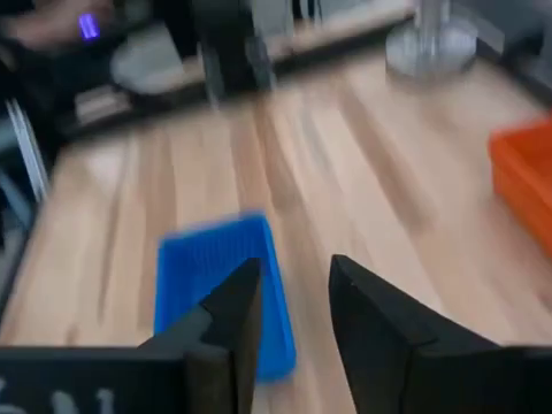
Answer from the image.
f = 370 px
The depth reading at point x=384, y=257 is three hundred ninety-one millimetres.
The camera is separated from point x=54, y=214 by five hundred sixty-two millimetres.
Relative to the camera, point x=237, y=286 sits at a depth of eighty-four millimetres.
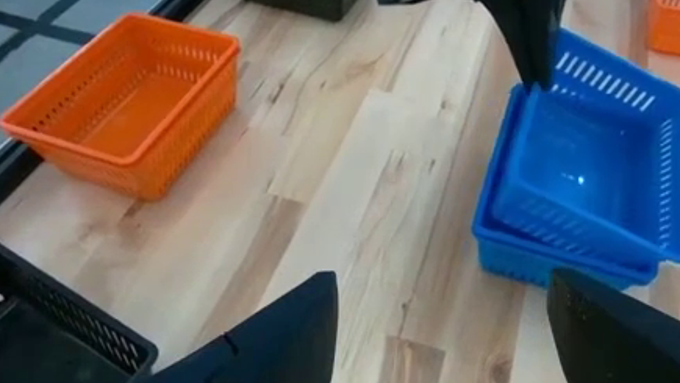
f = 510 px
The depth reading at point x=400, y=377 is three hundred sixteen millimetres.
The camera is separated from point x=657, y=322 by seventy-three millimetres.
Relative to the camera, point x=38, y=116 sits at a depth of four hundred seven millimetres.
